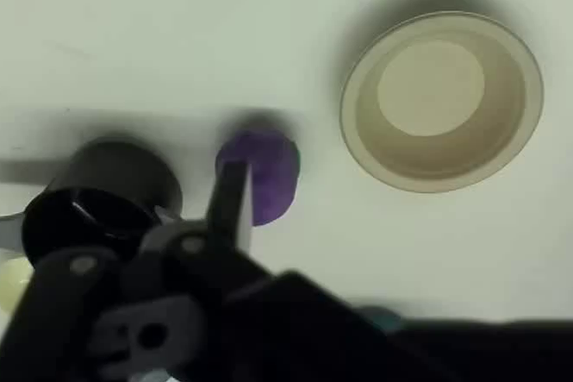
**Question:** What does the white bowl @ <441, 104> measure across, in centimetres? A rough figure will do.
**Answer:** 15

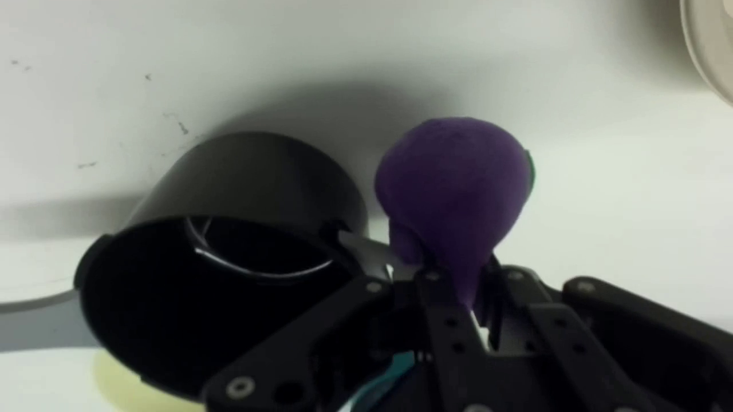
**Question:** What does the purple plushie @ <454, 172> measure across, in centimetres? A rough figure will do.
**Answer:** 6

